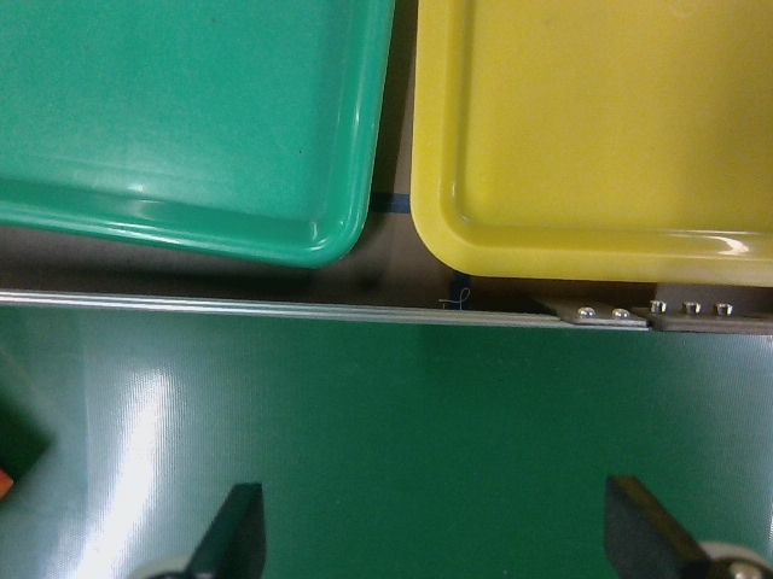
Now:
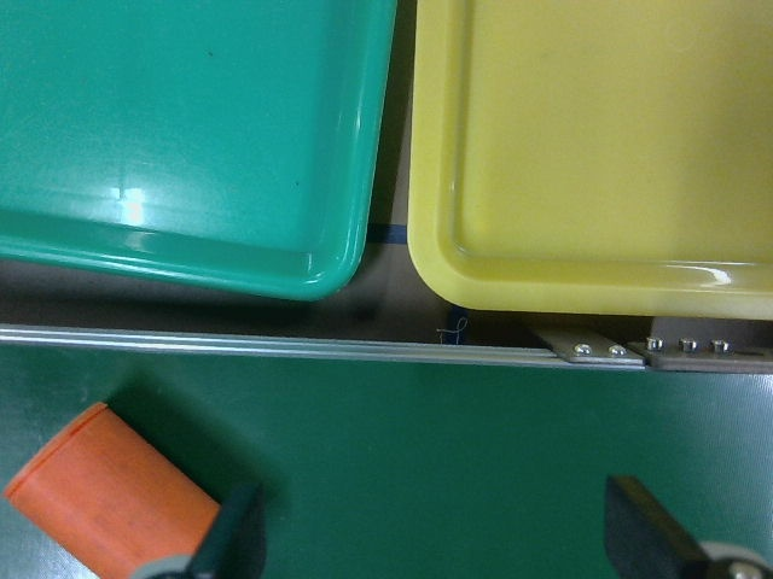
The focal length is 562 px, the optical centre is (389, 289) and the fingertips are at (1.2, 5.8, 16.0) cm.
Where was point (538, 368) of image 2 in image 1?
[541, 329]
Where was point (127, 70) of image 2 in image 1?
[129, 37]
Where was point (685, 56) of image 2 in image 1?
[688, 22]
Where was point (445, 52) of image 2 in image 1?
[447, 15]
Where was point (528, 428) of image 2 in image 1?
[531, 391]
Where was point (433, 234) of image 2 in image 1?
[436, 202]
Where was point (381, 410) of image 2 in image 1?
[383, 373]
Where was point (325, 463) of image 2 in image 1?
[325, 432]
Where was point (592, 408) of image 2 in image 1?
[595, 369]
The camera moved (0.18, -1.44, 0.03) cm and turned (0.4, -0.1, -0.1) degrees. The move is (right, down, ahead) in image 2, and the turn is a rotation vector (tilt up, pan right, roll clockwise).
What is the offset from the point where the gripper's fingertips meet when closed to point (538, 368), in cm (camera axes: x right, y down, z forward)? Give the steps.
Match in image 1: (541, 329)
Lens distortion: small
With the camera's turn undone = (541, 329) rotated by (-0.4, 0.1, 0.1) degrees = (542, 333)
Shift in y = 333 - 368 = -35 px
Pixels from centre = 333 - 289 = 44 px
Depth = (focal length · move down - pixels from centre · move ahead) / shift = (562 · (-1.44) - 44 · 0.03) / (-35) = (-809.28 - 1.32) / (-35) = -810.6 / (-35) = 23.2 cm
Right of the camera = (x - centre x) · depth / focal length = (538 - 389) · 23.2 / 562 = 6.2 cm
Down from the camera = (y - centre y) · depth / focal length = (368 - 289) · 23.2 / 562 = 3.3 cm
From the fingertips = (right, down, depth) - fingertips = (6.2, 3.3, 23.2) - (1.2, 5.8, 16.0) = (5.0, -2.5, 7.2) cm
Between the fingers? no
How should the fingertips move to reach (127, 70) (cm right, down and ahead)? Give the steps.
Match in image 1: (129, 37)
Lens distortion: small
With the camera's turn undone = (129, 37) rotated by (-0.4, 0.1, 0.1) degrees = (131, 41)
Shift in y = 41 - 70 = -29 px
Pixels from centre = 41 - 289 = -248 px
Depth = (focal length · move down - pixels from centre · move ahead) / shift = (562 · (-1.44) - (-248) · 0.03) / (-29) = (-809.28 - (-7.44)) / (-29) = -801.84 / (-29) = 27.6 cm
Right of the camera = (x - centre x) · depth / focal length = (127 - 389) · 27.6 / 562 = -12.9 cm
Down from the camera = (y - centre y) · depth / focal length = (70 - 289) · 27.6 / 562 = -10.8 cm
From the fingertips = (right, down, depth) - fingertips = (-12.9, -10.8, 27.6) - (1.2, 5.8, 16.0) = (-14.1, -16.6, 11.6) cm
Between the fingers? no
